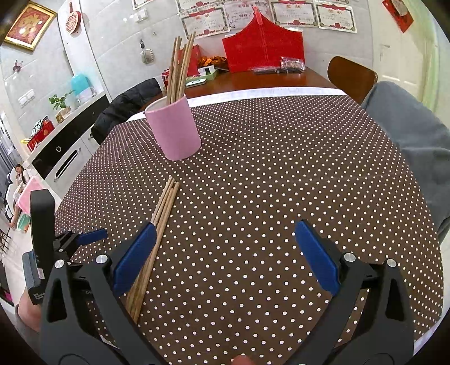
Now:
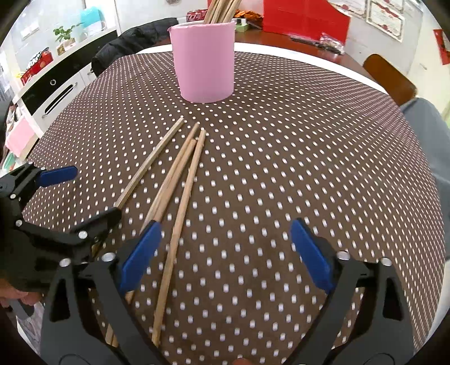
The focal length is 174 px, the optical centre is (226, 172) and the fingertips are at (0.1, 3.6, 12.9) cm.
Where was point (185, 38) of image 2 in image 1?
[156, 118]
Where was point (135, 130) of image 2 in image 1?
[140, 191]
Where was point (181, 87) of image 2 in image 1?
[163, 151]
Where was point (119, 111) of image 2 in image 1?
[124, 175]
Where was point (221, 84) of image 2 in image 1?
[189, 143]
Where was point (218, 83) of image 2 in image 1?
[186, 144]
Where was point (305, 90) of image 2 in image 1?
[269, 125]
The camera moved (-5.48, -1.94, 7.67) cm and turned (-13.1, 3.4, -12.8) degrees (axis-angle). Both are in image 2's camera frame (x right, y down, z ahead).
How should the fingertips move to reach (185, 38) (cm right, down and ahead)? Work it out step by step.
Same point in image 1: (156, 118)
Lens distortion: too large to triangulate
Estimated depth ≈ 14.5 cm
Right of the camera ≈ -4.5 cm
Down from the camera ≈ -14.9 cm
Offset = (right, down, depth) - fingertips = (-4.5, -14.9, 14.5) - (0.1, 3.6, 12.9) = (-4.6, -18.5, 1.6) cm
If I closed now, would that point be between the fingertips? no
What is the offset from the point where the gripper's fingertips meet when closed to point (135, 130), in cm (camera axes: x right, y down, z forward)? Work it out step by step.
Same point in image 1: (140, 191)
Lens distortion: too large to triangulate
Estimated depth ≈ 19.6 cm
Right of the camera ≈ -11.5 cm
Down from the camera ≈ -5.4 cm
Offset = (right, down, depth) - fingertips = (-11.5, -5.4, 19.6) - (0.1, 3.6, 12.9) = (-11.6, -9.0, 6.7) cm
If I closed now, would that point be between the fingertips? no
